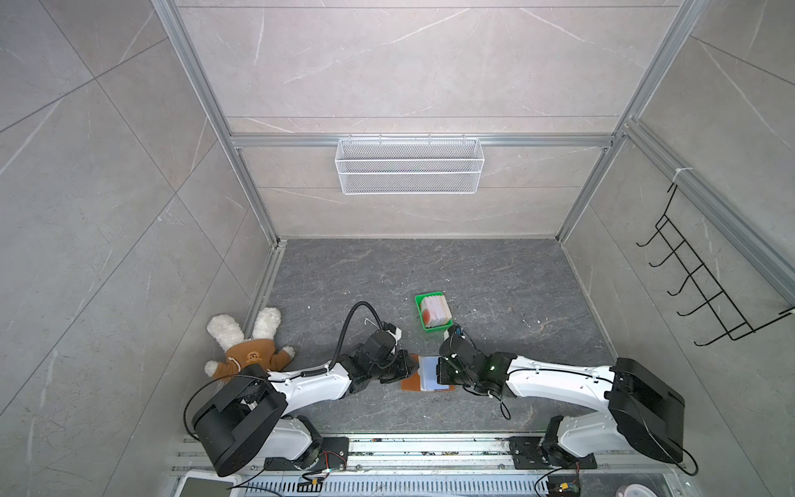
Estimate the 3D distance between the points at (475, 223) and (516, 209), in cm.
16.5
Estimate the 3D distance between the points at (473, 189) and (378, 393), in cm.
68.0
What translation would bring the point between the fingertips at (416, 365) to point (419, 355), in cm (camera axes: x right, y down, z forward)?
1.1, -1.2, 5.7
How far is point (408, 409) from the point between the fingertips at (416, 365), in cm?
11.6
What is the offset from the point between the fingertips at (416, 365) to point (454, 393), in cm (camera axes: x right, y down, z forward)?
10.4, 7.5, -0.5
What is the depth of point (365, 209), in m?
1.169
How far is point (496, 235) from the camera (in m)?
1.269
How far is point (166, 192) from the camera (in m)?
0.717
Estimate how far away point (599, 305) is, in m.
1.073
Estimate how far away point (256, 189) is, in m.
1.084
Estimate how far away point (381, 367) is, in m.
0.701
